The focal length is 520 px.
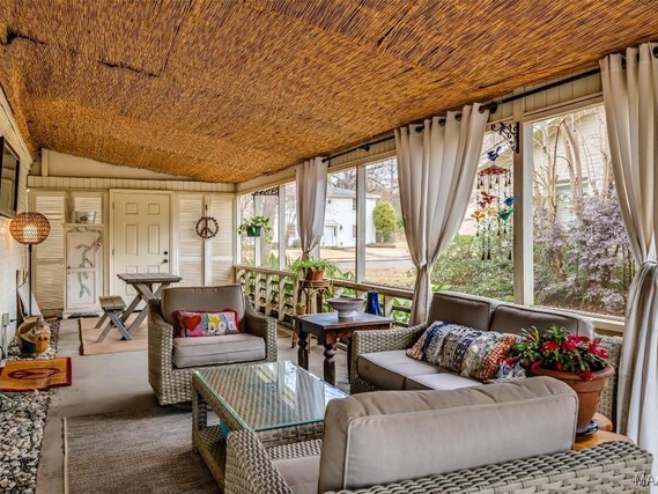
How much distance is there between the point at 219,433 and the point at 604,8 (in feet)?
9.59

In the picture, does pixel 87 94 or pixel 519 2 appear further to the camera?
pixel 87 94

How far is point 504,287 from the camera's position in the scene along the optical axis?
4.05 m

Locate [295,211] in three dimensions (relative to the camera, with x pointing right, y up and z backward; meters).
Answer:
(-0.49, 0.53, -7.68)

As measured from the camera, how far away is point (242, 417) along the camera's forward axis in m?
2.44

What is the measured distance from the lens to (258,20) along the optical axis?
3.11m

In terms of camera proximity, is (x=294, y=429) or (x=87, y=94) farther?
(x=87, y=94)

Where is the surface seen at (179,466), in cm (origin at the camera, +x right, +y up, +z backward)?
(-83, -123, -292)

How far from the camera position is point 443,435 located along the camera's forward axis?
1267mm

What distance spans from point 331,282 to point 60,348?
328 cm

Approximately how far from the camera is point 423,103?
4041mm

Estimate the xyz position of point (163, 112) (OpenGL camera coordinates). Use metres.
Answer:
(-1.76, 1.43, -5.57)

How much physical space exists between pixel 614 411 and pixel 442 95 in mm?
2364

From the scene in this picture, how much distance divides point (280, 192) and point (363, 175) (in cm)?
260

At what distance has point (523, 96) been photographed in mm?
3629

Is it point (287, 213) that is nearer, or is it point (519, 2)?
point (519, 2)

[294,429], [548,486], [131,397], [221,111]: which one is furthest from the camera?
[221,111]

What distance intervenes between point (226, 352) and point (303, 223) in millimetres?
2942

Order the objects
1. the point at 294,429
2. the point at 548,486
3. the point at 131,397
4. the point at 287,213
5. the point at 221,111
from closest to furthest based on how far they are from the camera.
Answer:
the point at 548,486 < the point at 294,429 < the point at 131,397 < the point at 221,111 < the point at 287,213

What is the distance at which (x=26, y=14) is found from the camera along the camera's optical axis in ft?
11.9

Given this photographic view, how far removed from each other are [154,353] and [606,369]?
3185 mm

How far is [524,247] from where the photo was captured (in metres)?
3.64

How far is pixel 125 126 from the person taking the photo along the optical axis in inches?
257
